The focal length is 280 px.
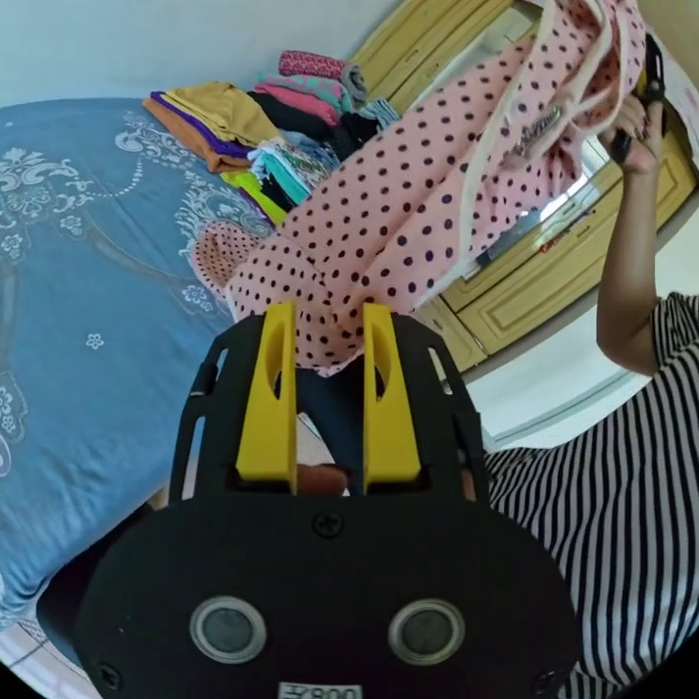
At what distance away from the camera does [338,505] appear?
55mm

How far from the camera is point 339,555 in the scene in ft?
0.155

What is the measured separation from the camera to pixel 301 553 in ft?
0.153

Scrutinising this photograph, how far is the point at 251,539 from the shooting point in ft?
0.155

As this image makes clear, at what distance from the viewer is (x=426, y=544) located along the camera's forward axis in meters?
0.049

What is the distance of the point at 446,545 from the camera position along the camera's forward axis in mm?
49

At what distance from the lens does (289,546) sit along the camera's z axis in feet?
0.156

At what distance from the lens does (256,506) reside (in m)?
0.053

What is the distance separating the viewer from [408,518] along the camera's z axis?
53 millimetres
